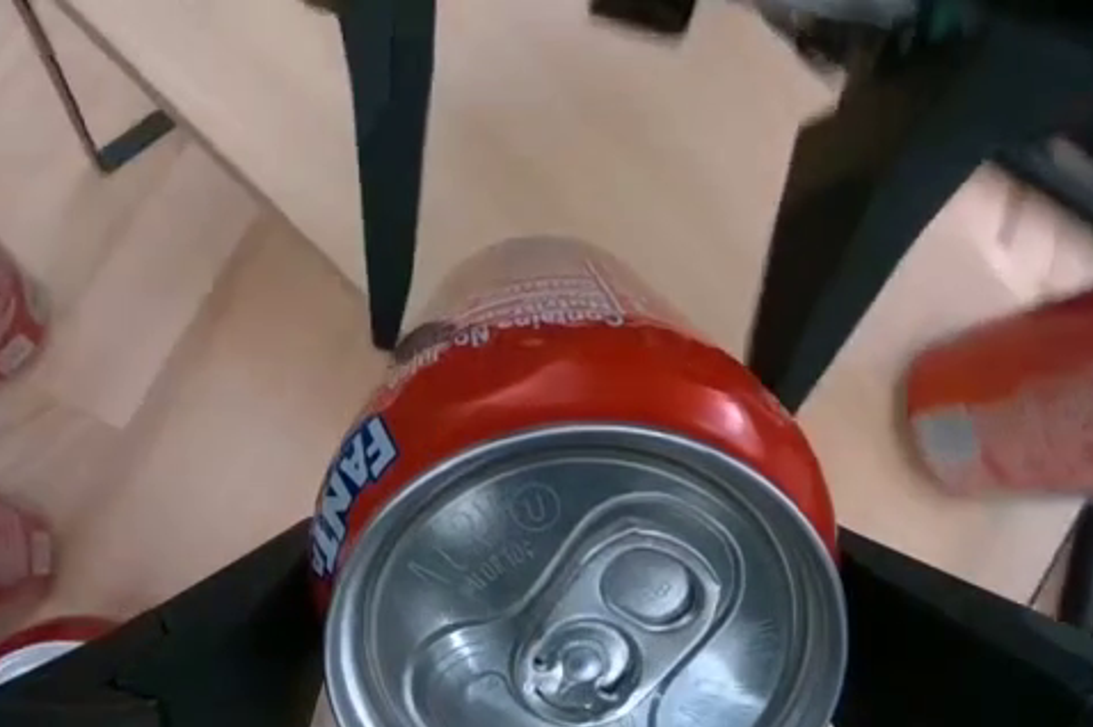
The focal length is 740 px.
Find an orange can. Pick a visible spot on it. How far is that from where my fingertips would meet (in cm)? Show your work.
Where the fingertips would meet: at (573, 539), depth ≈ 10.9 cm
Orange can: at (1071, 401), depth ≈ 21.9 cm
Forward = object depth - fingertip depth = 21.9 - 10.9 = 11.0 cm
Right of the fingertips ≈ 16.0 cm
Down from the fingertips ≈ -2.2 cm
Straight-line distance = √(forward² + right² + down²) = √(11.0² + 16.0² + (-2.2)²) = 19.5 cm
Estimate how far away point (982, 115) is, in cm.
12.0
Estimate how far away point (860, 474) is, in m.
0.265
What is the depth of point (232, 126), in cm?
22.9
